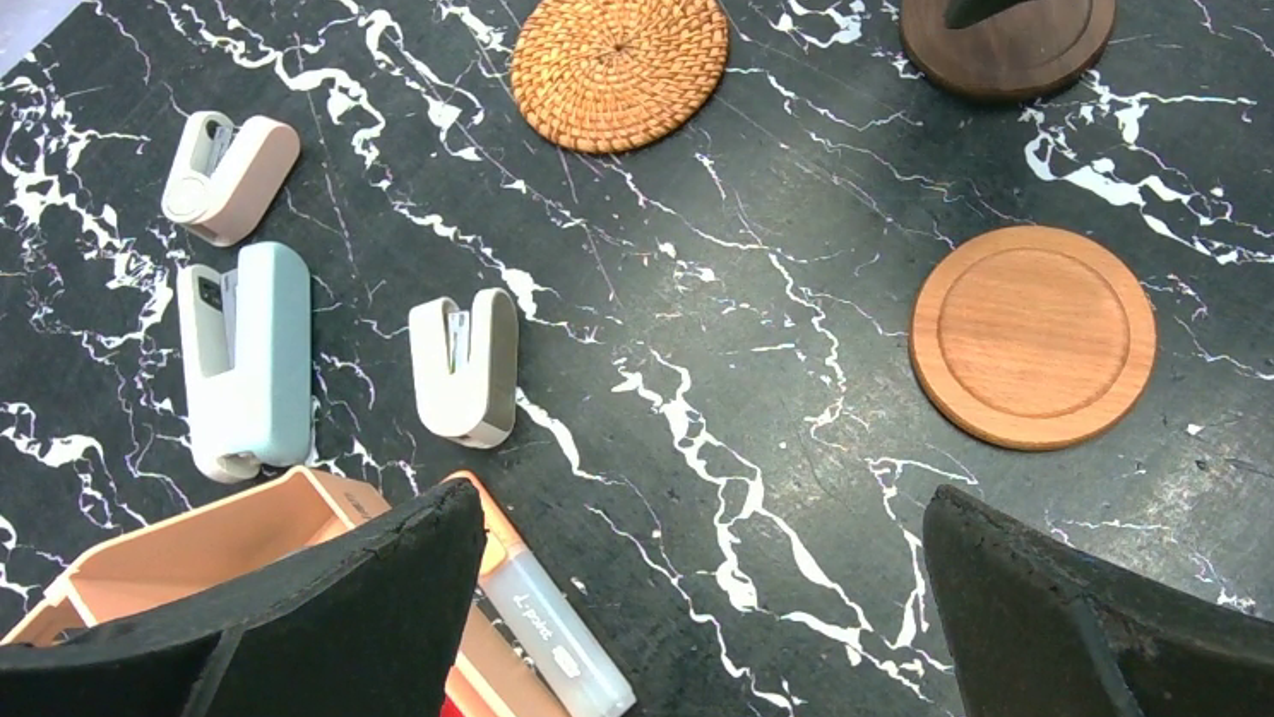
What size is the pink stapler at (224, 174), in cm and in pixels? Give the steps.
True size ~ 6.3 cm
Opposite edges: (195, 233), (253, 117)
Apparent size = sqrt((253 - 195)**2 + (233 - 117)**2) = 130 px
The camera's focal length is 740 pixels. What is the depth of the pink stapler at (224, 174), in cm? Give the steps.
Distance from the camera = focal length * true size / apparent size = 740 * 6.3 / 130 = 35.9 cm
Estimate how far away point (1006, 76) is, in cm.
31.0
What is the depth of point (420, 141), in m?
0.365
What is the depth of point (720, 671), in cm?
27.7
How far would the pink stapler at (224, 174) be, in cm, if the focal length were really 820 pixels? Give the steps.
Distance from the camera = focal length * true size / apparent size = 820 * 6.3 / 130 = 39.7 cm
